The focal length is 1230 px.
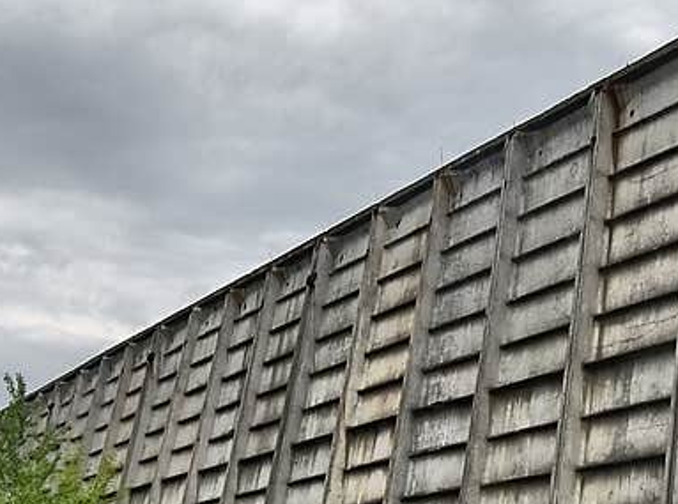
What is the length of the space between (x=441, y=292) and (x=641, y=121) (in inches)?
190

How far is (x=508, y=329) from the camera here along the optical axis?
1761cm

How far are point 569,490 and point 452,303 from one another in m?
5.11

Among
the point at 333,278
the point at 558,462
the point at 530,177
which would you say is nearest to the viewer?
the point at 558,462

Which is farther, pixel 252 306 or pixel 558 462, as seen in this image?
pixel 252 306

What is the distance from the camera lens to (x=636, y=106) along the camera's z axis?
1681cm

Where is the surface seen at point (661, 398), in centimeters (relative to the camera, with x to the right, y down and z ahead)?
(379, 172, 1414)

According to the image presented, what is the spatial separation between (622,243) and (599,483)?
3.32 meters

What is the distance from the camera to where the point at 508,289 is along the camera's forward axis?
707 inches

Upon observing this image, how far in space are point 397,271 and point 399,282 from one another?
0.24 meters

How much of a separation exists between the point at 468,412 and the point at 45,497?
37.3ft

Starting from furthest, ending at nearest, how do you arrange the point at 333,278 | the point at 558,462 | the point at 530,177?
the point at 333,278 → the point at 530,177 → the point at 558,462

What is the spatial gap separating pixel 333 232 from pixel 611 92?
8289mm

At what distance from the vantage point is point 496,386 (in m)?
17.3

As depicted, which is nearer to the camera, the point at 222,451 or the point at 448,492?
the point at 448,492

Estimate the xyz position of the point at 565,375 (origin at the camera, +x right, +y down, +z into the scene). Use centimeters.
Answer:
(291, 159, 1561)

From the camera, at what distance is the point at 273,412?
23992 millimetres

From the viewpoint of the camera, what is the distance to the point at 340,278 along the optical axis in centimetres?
2361

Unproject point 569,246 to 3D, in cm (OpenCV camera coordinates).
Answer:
(320, -8, 1699)

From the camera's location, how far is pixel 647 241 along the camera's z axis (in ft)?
51.0

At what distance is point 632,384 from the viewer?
1472 cm

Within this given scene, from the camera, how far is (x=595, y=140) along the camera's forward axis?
55.3 ft

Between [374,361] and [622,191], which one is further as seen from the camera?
[374,361]
